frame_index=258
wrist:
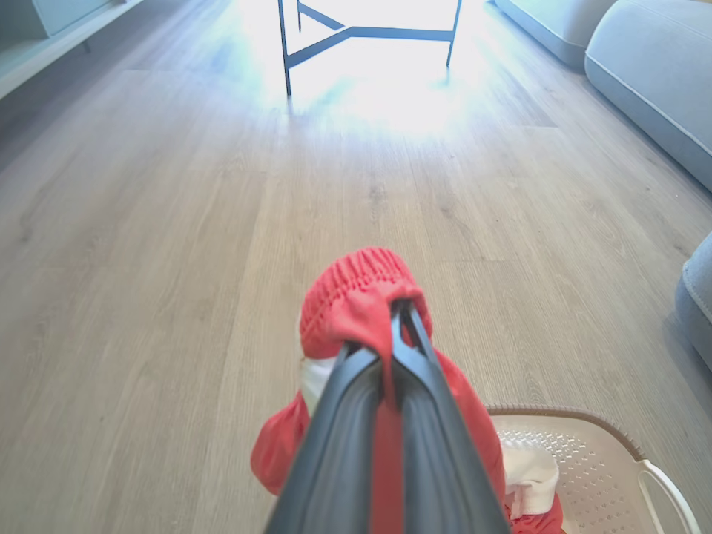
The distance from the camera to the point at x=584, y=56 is 54.7 inches.
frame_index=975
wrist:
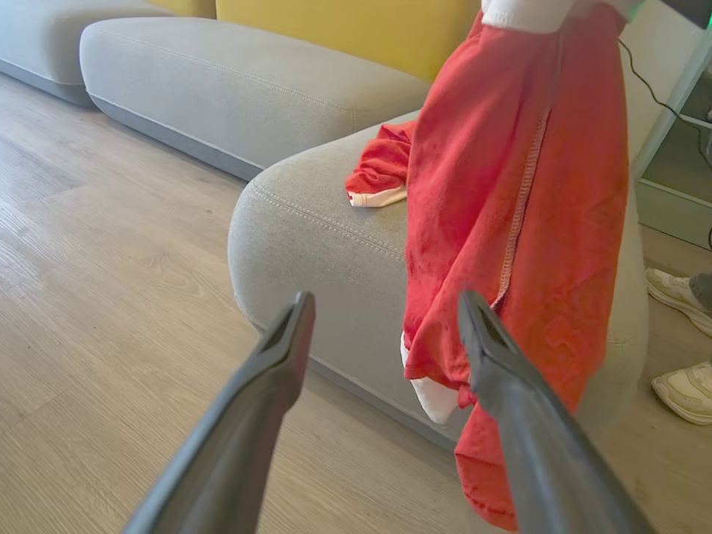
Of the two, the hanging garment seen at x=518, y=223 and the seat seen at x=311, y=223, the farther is the seat.
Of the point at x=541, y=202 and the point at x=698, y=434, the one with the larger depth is the point at x=698, y=434.
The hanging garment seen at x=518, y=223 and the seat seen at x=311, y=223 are 11.8 inches apart.
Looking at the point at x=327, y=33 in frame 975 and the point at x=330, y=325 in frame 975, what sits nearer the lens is the point at x=330, y=325 in frame 975.
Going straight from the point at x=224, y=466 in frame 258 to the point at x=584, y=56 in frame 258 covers 72.7 inches.
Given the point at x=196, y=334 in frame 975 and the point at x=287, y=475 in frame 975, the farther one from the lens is the point at x=196, y=334 in frame 975.
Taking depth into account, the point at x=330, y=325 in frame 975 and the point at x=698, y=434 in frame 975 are 30.3 inches apart.
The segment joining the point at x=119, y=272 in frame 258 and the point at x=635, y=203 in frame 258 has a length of 46.8 inches.
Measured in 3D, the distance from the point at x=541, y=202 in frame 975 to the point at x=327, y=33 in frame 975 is 56.3 inches.
